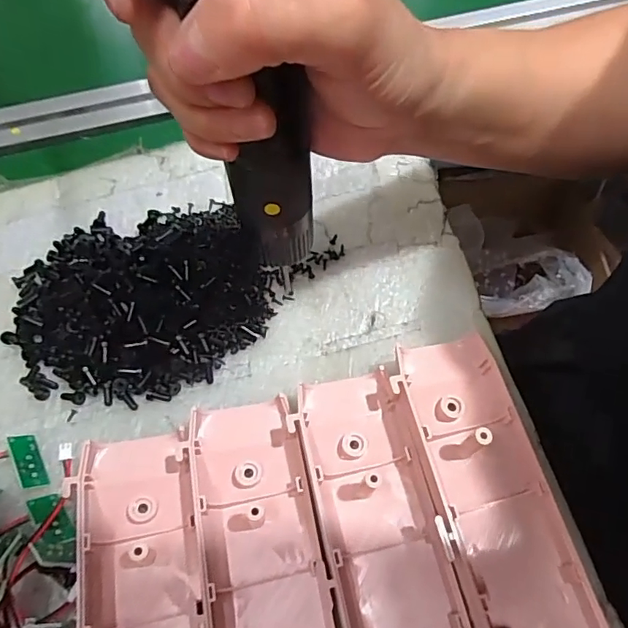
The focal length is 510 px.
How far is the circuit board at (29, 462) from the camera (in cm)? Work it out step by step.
Endpoints: (19, 435), (37, 488)
Real size ≈ 2.8 cm
Size in pixels = √((37 − 19)² + (488 − 435)²) = 56 px
Depth = focal length × real size / size in pixels = 510 × 2.8 / 56 = 25.5 cm
